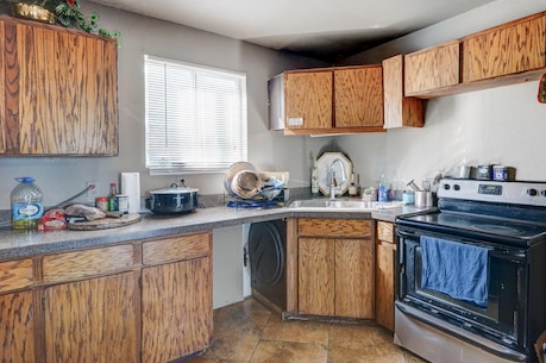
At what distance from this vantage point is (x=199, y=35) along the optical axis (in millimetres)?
2757

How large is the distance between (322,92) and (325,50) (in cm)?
69

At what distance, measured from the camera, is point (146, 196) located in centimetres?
257

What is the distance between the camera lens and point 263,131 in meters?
3.19

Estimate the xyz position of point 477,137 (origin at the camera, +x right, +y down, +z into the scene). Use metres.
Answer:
(1.60, -0.35, 2.31)

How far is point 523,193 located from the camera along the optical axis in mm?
1971

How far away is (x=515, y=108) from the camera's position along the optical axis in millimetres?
2083

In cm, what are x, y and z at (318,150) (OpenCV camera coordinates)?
(53, -36, 354)

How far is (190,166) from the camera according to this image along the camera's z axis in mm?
2808

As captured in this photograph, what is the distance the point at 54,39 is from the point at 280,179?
186cm

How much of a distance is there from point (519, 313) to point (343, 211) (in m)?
1.21

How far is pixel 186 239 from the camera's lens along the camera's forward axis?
2089mm

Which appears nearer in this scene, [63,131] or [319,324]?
[63,131]

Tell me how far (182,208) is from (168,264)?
0.46 m

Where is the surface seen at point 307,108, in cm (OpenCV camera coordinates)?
(34, -70, 291)

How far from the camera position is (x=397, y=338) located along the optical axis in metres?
2.20

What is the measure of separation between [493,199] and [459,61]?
101 cm

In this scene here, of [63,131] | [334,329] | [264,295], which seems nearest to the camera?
[63,131]

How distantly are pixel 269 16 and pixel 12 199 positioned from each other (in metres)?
2.21

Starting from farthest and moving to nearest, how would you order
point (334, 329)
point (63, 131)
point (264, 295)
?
point (264, 295)
point (334, 329)
point (63, 131)

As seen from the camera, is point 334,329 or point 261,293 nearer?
point 334,329

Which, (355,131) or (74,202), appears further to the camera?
(355,131)

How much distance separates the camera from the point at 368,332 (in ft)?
7.96
